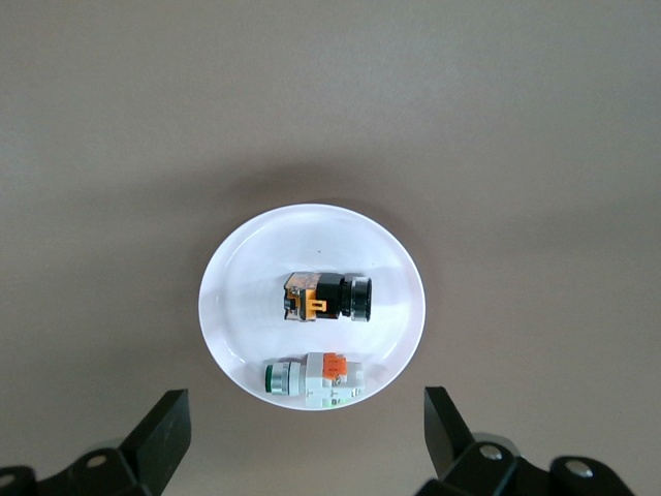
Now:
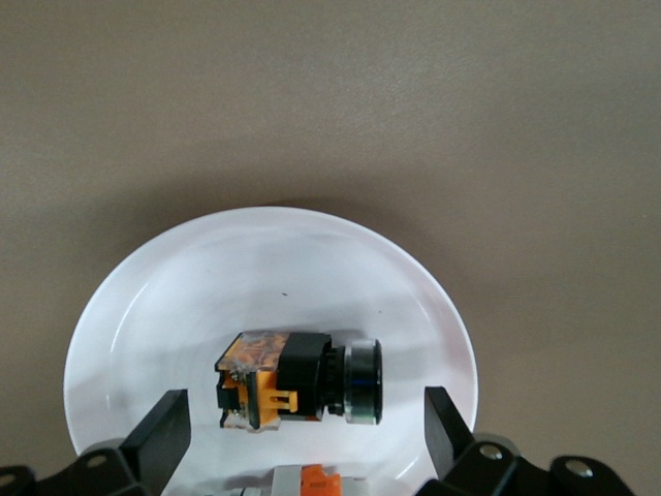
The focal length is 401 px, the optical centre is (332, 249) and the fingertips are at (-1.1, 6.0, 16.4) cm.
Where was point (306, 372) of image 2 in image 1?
[331, 291]
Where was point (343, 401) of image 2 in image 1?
[350, 308]
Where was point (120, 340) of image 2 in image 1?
[227, 273]
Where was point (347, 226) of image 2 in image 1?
[356, 216]
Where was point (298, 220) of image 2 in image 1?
[329, 211]
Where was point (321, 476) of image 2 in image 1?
[335, 358]
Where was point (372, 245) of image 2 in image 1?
[370, 226]
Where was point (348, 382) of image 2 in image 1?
[353, 299]
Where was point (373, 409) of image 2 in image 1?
[365, 313]
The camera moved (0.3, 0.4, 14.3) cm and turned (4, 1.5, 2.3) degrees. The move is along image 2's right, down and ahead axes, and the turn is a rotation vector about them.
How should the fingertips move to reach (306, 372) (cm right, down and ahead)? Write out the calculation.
In image 1: (331, 291)
Lens distortion: small
Without the rotation = (331, 291) rotated by (-4, -1.5, -2.3) degrees = (323, 320)
Disparity in y = 320 - 372 = -52 px
Pixels from centre = 320 - 249 = 71 px
Depth = (focal length · move down - pixels from centre · move ahead) / disparity = (401 · 0.4 - 71 · 14.3) / (-52) = (160.4 - 1015.3) / (-52) = -854.9 / (-52) = 16.4 cm
Right of the camera = (x - centre x) · depth / focal length = (306 - 332) · 16.4 / 401 = -1.1 cm
Down from the camera = (y - centre y) · depth / focal length = (372 - 249) · 16.4 / 401 = 5.0 cm
Offset = (right, down, depth) - fingertips = (-1.1, 5.0, 16.4) - (-1.1, 6.0, 16.4) = (0.0, -1.0, 0.0) cm
Between the fingers? yes
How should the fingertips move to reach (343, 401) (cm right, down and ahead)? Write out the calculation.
In image 1: (350, 308)
Lens distortion: small
Without the rotation = (350, 308) rotated by (-4, -1.5, -2.3) degrees = (343, 336)
Disparity in y = 336 - 401 = -65 px
Pixels from centre = 336 - 249 = 87 px
Depth = (focal length · move down - pixels from centre · move ahead) / disparity = (401 · 0.4 - 87 · 14.3) / (-65) = (160.4 - 1244.1) / (-65) = -1083.7 / (-65) = 16.7 cm
Right of the camera = (x - centre x) · depth / focal length = (343 - 332) · 16.7 / 401 = 0.5 cm
Down from the camera = (y - centre y) · depth / focal length = (401 - 249) · 16.7 / 401 = 6.3 cm
Offset = (right, down, depth) - fingertips = (0.5, 6.3, 16.7) - (-1.1, 6.0, 16.4) = (1.6, 0.3, 0.3) cm
Between the fingers? yes
